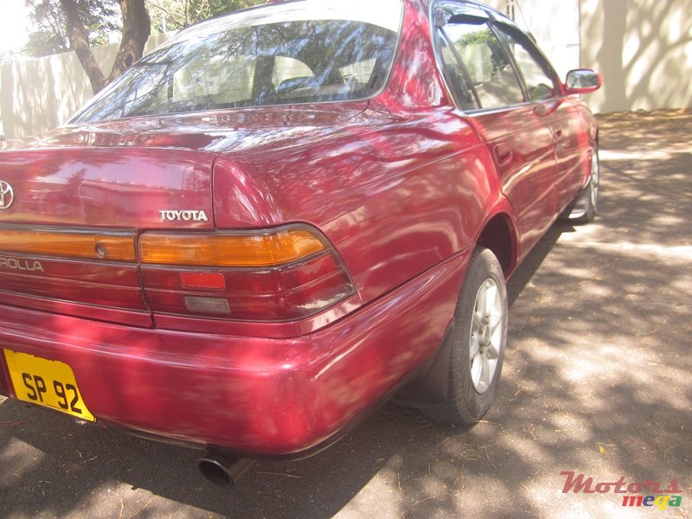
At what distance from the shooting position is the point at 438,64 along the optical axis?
260 cm

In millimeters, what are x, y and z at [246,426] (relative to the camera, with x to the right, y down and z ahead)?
(-252, 423, 1645)

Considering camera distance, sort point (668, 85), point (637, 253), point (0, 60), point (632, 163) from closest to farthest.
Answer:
point (637, 253), point (632, 163), point (668, 85), point (0, 60)

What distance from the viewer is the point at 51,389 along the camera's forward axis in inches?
78.1

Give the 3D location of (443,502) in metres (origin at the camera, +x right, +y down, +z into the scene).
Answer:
(0.33, 0.81, 2.17)

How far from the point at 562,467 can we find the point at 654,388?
729 millimetres

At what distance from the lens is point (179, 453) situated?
2.53 m

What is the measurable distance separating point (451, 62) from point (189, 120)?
1191mm

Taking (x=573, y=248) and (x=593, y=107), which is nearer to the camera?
(x=573, y=248)

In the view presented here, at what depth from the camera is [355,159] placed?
1.88 meters

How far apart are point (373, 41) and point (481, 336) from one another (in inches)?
49.7

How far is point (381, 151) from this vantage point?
6.52 ft

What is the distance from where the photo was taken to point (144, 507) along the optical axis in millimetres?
2244

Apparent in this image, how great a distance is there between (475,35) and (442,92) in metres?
0.86

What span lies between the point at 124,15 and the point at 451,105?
29.0 ft

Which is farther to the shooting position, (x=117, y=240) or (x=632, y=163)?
(x=632, y=163)

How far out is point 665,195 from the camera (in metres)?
5.95

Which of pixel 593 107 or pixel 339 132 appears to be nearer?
pixel 339 132

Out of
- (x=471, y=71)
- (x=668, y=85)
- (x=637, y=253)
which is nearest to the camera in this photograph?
(x=471, y=71)

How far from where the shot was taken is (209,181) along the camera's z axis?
1.63m

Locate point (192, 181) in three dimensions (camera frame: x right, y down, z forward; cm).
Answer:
(-39, -20, 164)

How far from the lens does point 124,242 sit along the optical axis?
1751 millimetres

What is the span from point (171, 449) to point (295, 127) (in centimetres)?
139
